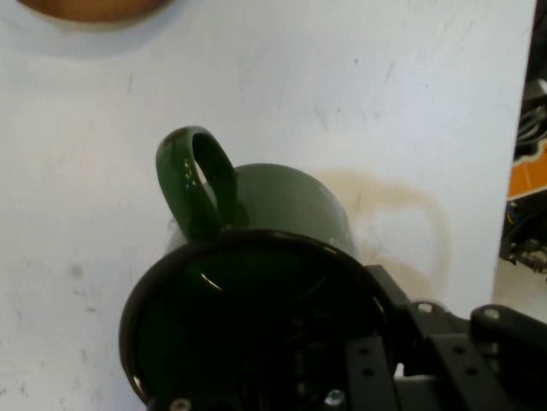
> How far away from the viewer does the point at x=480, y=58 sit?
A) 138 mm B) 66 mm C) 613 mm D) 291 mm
D
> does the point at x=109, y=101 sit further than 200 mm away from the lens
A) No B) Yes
B
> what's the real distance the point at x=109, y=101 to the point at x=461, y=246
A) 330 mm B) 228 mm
B
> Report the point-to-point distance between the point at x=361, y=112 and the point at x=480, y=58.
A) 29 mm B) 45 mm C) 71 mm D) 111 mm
C
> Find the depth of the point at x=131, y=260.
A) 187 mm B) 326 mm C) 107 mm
B
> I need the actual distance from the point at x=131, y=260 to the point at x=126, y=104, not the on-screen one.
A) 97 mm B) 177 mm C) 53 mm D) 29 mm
A
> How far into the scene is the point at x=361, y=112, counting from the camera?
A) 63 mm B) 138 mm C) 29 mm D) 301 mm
D
